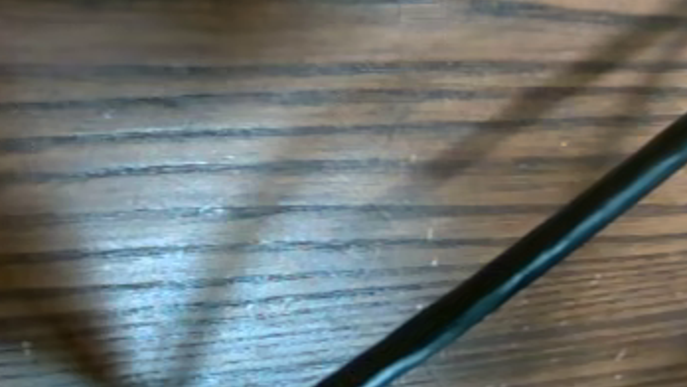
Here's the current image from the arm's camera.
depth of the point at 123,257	8.9 cm
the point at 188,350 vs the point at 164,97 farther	The point at 188,350
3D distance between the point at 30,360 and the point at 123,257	2.3 cm
